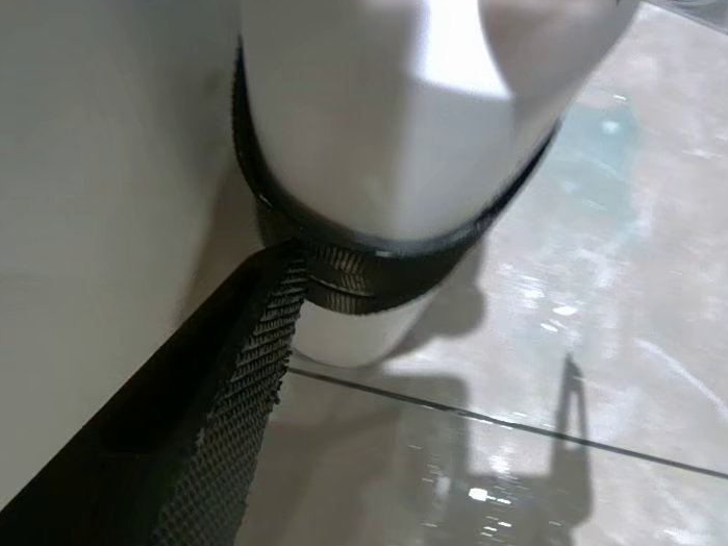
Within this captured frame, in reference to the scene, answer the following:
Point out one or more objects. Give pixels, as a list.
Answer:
- black band (370, 270)

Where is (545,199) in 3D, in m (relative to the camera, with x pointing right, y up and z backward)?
(0.089, 0.036, -0.320)

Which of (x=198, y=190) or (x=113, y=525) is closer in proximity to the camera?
(x=113, y=525)

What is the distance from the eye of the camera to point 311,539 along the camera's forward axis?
27.3 centimetres

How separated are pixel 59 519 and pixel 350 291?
0.290 ft

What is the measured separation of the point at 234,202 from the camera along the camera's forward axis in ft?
0.995

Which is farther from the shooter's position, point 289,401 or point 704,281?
point 704,281

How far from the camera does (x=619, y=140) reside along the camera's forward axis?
1.089 feet

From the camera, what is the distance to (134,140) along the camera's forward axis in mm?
306

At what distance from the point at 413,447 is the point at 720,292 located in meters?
0.176

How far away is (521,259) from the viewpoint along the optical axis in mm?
311

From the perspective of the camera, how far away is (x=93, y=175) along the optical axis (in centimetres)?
30.1

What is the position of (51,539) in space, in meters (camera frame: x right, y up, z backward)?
(-0.030, -0.026, -0.071)

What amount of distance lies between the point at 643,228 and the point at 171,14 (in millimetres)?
243

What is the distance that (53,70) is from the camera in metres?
0.312

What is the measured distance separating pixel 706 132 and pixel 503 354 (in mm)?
170

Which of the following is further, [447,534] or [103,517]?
[447,534]

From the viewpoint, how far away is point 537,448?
0.289 meters
